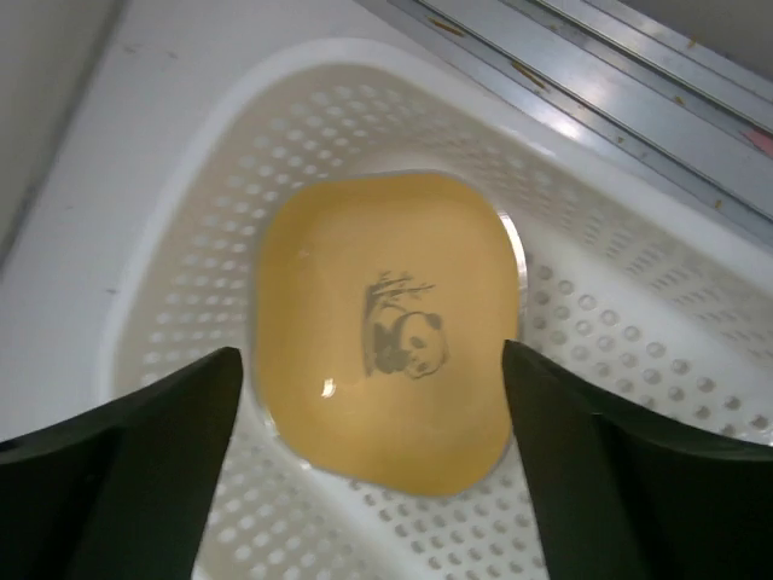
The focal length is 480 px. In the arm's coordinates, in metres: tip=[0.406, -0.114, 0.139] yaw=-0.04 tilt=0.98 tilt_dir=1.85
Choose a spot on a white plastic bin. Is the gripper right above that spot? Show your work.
White plastic bin: pixel (650, 301)
Going straight down, the gripper lands at: (459, 337)
Error right in the image ≈ 0.083 m
Error up in the image ≈ 0.015 m
Image right, in the arm's axes = (cos(yaw), sin(yaw)) = (cos(-0.04), sin(-0.04)) = (0.999, -0.040)
Image up, in the arm's axes = (-sin(yaw), cos(yaw)) = (0.040, 0.999)
Move = error right × image right + error up × image up = 0.083 × (0.999, -0.040) + 0.015 × (0.040, 0.999) = (0.084, 0.012) m
New position = tip + move = (0.406, -0.114) + (0.084, 0.012) = (0.490, -0.102) m
Distance to move = √(0.084² + 0.012²) = 0.085 m
Lined up (within 0.02 m)? 0.085 ≥ 0.02, so no
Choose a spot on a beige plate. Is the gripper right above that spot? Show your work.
Beige plate: pixel (390, 286)
Going straight down, the gripper lands at: (459, 337)
Error right in the image ≈ -0.035 m
Error up in the image ≈ 0.026 m
Image right, in the arm's axes = (cos(yaw), sin(yaw)) = (cos(-0.04), sin(-0.04)) = (0.999, -0.040)
Image up, in the arm's axes = (-sin(yaw), cos(yaw)) = (0.040, 0.999)
Move = error right × image right + error up × image up = -0.035 × (0.999, -0.040) + 0.026 × (0.040, 0.999) = (-0.034, 0.027) m
New position = tip + move = (0.406, -0.114) + (-0.034, 0.027) = (0.372, -0.087) m
Distance to move = √((-0.034)² + 0.027²) = 0.043 m
Lined up (within 0.02 m)? 0.043 ≥ 0.02, so no
